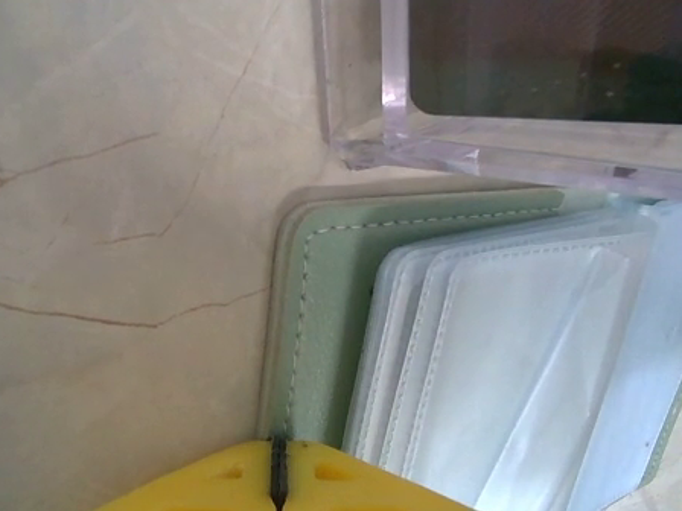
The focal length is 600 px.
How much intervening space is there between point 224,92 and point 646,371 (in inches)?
5.98

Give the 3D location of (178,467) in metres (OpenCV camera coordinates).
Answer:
(-0.023, 0.030, 0.083)

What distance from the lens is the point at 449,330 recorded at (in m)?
0.098

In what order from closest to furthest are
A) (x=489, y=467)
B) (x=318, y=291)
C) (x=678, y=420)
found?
(x=318, y=291)
(x=489, y=467)
(x=678, y=420)

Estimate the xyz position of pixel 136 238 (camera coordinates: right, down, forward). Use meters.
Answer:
(-0.024, -0.002, 0.067)

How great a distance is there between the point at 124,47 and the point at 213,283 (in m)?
0.031

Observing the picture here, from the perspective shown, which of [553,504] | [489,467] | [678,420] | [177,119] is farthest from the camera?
[678,420]

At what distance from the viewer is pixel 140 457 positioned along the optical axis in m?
0.078

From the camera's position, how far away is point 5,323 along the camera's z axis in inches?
2.37

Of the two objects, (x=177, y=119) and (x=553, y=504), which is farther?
(x=553, y=504)

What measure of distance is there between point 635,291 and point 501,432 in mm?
48

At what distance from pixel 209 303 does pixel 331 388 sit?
0.090ft

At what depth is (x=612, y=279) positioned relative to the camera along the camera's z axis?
131mm

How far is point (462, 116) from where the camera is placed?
0.073 metres

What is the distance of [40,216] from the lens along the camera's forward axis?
59mm

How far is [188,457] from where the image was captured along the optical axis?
84mm

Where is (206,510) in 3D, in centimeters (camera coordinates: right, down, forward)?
(-1.6, 3.0, 6.8)

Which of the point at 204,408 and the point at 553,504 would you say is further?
the point at 553,504

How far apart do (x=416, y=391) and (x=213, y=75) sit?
60 millimetres

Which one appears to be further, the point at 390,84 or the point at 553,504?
the point at 553,504

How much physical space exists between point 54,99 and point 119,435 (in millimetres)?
43

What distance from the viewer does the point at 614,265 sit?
129 millimetres

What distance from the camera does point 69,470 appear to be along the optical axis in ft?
0.235
